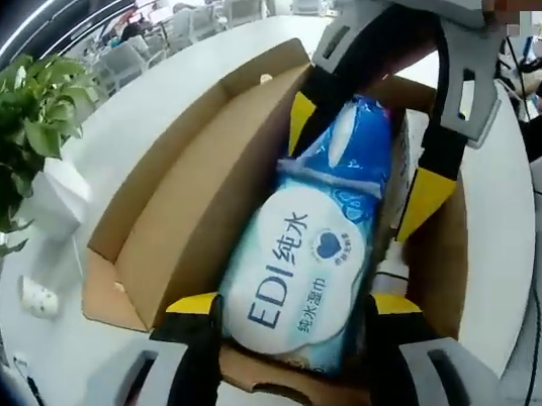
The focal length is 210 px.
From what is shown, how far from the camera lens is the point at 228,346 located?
0.105 metres

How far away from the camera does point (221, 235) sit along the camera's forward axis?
13.4 cm

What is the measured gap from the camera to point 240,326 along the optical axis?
0.356 feet

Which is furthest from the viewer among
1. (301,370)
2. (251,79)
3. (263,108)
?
(251,79)

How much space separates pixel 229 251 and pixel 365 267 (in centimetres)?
9.0

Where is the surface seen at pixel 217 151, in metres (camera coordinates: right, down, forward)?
(-0.044, -0.041, 0.168)

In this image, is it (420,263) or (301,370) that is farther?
(420,263)

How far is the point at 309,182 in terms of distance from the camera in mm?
161

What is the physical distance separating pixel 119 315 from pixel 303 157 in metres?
0.172

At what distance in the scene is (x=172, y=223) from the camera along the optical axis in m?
0.137

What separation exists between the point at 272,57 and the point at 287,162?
167mm

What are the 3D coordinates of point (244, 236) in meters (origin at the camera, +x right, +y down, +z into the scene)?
(-0.018, 0.023, 0.144)

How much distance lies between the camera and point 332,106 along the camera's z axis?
123 mm

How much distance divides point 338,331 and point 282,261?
53mm

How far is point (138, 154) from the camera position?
31.5cm

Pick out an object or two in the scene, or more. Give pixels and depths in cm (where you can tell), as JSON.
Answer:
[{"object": "small white cup", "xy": [38, 296]}, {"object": "soft blue wet wipes pack", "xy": [303, 274], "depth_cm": 11.7}, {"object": "white pot", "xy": [59, 195]}, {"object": "open brown cardboard shoe box", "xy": [188, 213], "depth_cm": 12.9}, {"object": "white table", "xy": [159, 93], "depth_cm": 44.3}]

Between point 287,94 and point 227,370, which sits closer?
point 227,370

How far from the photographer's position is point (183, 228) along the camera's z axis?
12.1cm
